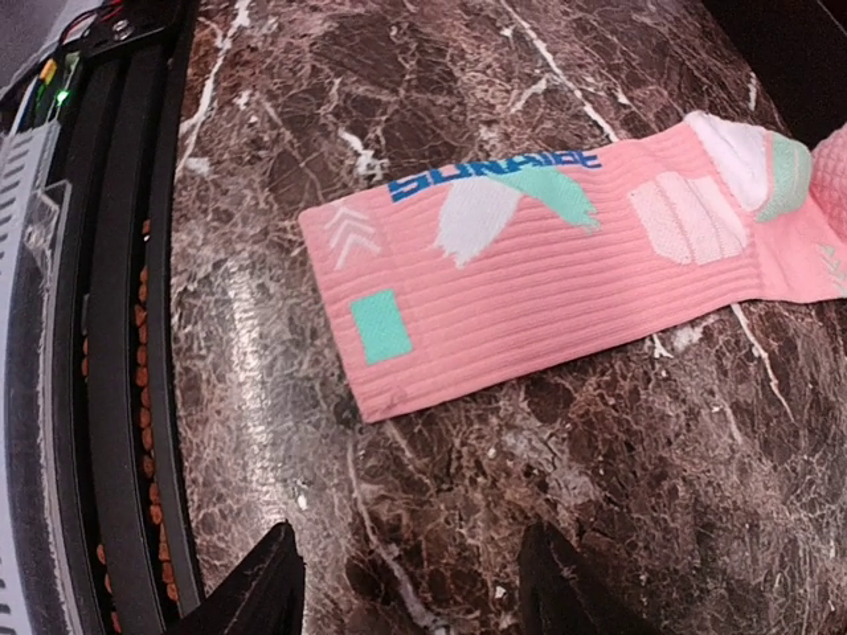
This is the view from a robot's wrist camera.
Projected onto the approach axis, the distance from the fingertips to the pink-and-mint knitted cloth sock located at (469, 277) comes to 7.5 centimeters.
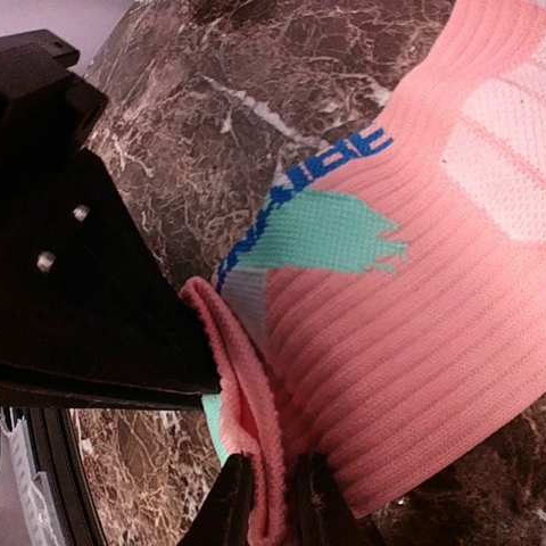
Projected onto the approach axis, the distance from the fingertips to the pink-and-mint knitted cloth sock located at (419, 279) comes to 1.6 centimeters.
